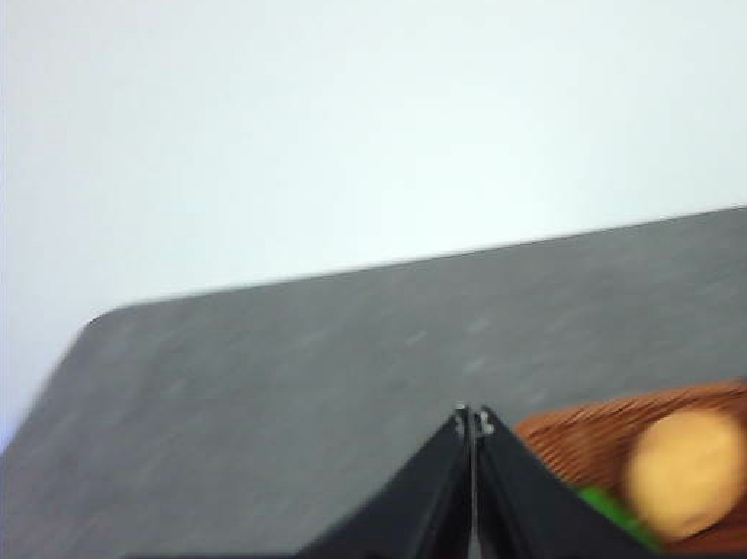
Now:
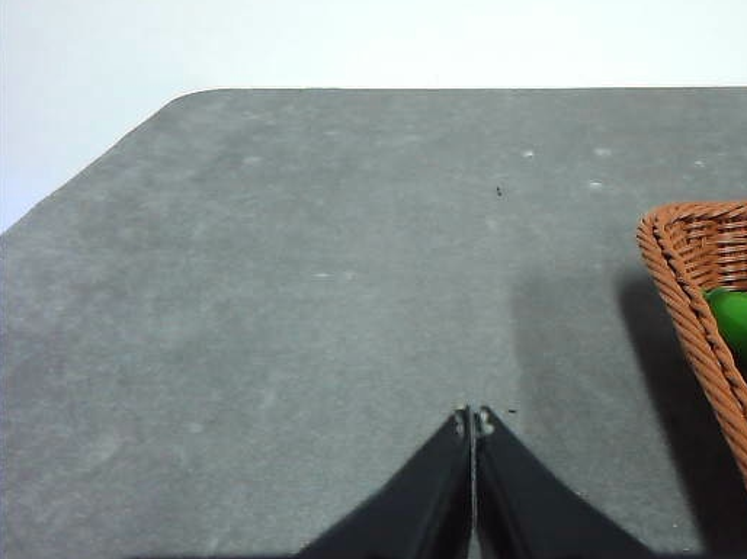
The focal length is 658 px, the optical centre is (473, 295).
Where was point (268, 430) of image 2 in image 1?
out of view
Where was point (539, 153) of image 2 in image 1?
[424, 337]
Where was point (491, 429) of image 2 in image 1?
on the gripper
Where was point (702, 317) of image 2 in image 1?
hidden
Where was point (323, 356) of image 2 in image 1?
out of view
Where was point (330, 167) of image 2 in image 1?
[245, 386]
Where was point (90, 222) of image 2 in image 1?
[35, 493]
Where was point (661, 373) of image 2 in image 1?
out of view
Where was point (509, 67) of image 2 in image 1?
[388, 248]
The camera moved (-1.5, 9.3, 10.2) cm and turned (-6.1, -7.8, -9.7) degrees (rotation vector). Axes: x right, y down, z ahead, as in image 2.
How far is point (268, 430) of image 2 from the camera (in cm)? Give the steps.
Match in image 1: out of view, so can't triangulate
Depth: about 29.5 cm
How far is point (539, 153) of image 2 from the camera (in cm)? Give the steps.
Match in image 1: (424, 337)
Lens distortion: small
With the camera's turn undone = (424, 337) rotated by (6.1, 7.8, 9.7) degrees = (513, 266)
Disparity in y = 266 - 153 = 113 px
Pixels from centre = 266 - 295 = -29 px
Depth = (focal length * move down - pixels from centre * move ahead) / disparity = (658 * 9.3 - (-29) * 10.2) / 113 = (6119.4 - (-295.8)) / 113 = 6415.2 / 113 = 56.8 cm
